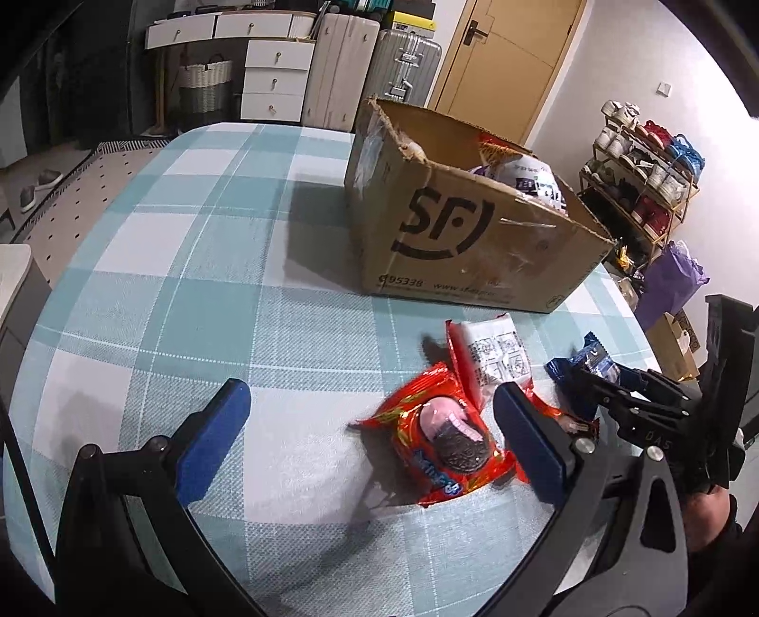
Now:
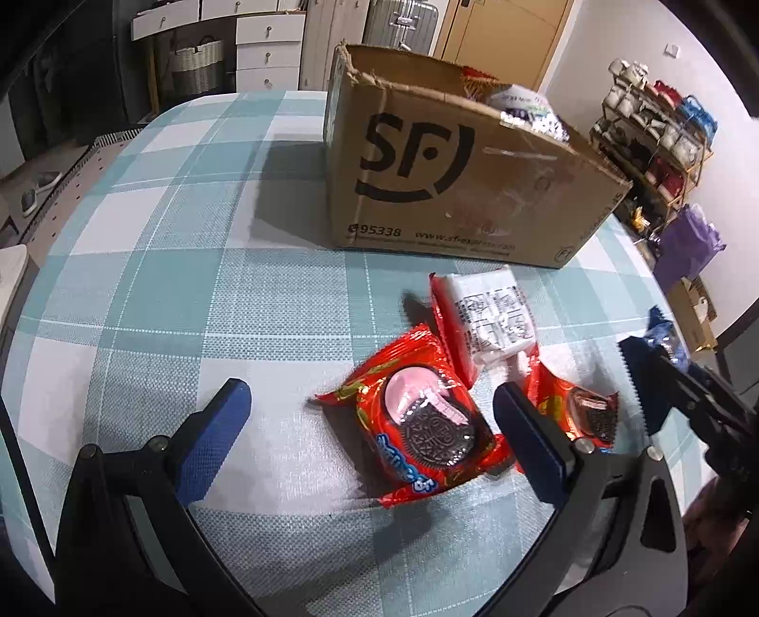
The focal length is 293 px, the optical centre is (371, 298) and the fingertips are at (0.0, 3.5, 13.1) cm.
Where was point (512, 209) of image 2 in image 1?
[516, 266]
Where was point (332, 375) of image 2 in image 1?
[367, 404]
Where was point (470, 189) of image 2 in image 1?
[484, 250]
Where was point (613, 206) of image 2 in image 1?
[599, 261]
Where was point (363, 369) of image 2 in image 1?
[394, 398]
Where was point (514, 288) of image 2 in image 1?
[514, 333]
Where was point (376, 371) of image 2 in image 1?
[409, 400]
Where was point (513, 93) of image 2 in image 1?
[523, 164]
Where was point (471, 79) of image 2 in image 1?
[487, 145]
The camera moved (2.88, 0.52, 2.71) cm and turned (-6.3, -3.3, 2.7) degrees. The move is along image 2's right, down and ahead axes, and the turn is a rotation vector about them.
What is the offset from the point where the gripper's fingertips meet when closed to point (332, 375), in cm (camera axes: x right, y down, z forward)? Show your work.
Same point in image 1: (367, 404)
Lens distortion: small
Without the rotation = (367, 404) rotated by (6.3, 3.3, -2.7) degrees = (388, 369)
Shift in x = 388 − 332 = 56 px
Pixels from centre = 388 − 371 = 17 px
Depth = (focal length × move right − pixels from centre × move ahead) / shift = (293 × 2.88 − 17 × 2.71) / 56 = (843.84 − 46.07) / 56 = 797.77 / 56 = 14.2 cm
Right of the camera ≈ -2.0 cm
Down from the camera ≈ 3.9 cm
Offset = (right, down, depth) − fingertips = (-2.0, 3.9, 14.2) − (0.0, 3.5, 13.1) = (-2.0, 0.4, 1.1) cm
If I closed now, would that point be between the fingertips? maybe
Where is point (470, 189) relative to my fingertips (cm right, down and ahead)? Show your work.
Same point in image 1: (484, 250)
Lens distortion: small
Without the rotation = (484, 250) rotated by (6.3, 3.3, -2.7) degrees = (504, 209)
Shift in x = 504 − 470 = 34 px
Pixels from centre = 504 − 371 = 133 px
Depth = (focal length × move right − pixels from centre × move ahead) / shift = (293 × 2.88 − 133 × 2.71) / 34 = (843.84 − 360.43) / 34 = 483.41 / 34 = 14.2 cm
Right of the camera ≈ 5.3 cm
Down from the camera ≈ -5.8 cm
Offset = (right, down, depth) − fingertips = (5.3, -5.8, 14.2) − (0.0, 3.5, 13.1) = (5.3, -9.3, 1.1) cm
If I closed now, would that point be between the fingertips? no
